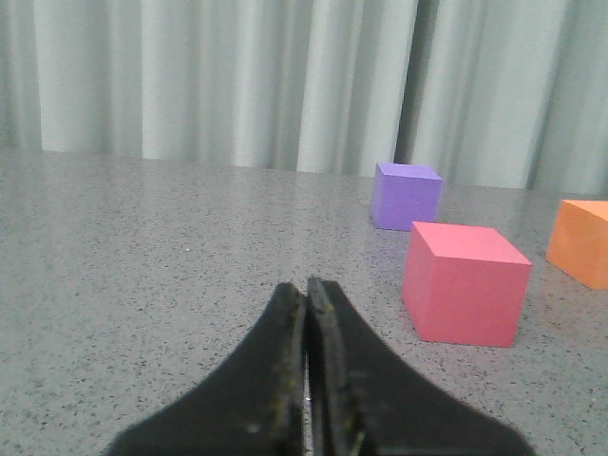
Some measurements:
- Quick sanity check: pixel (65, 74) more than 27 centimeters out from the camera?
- Yes.
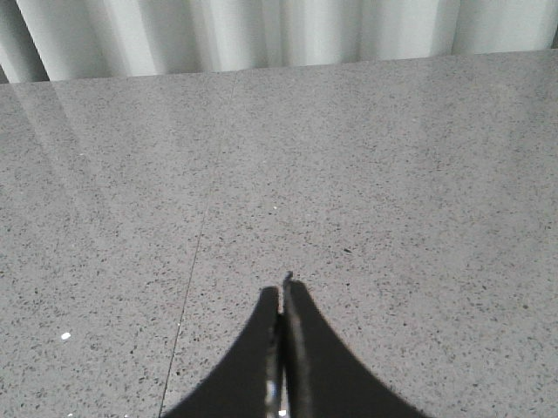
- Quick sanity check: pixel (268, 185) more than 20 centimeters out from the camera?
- Yes.
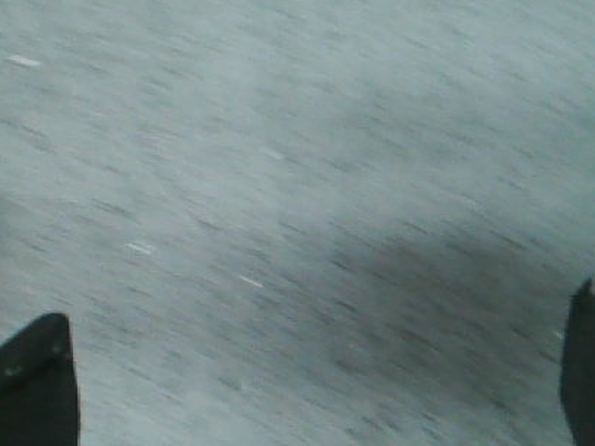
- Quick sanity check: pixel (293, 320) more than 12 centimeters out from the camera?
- Yes.
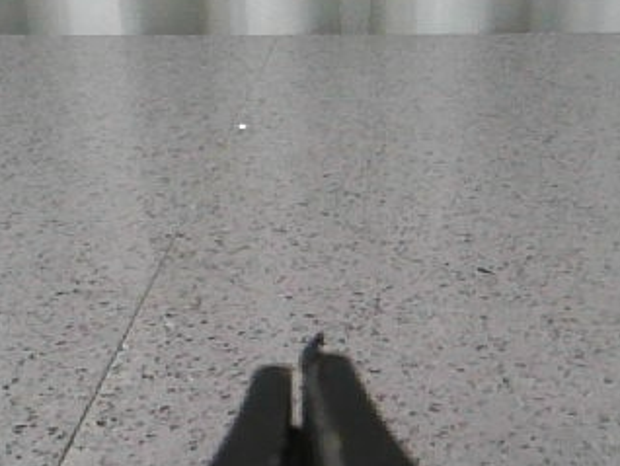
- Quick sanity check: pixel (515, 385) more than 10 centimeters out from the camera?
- Yes.
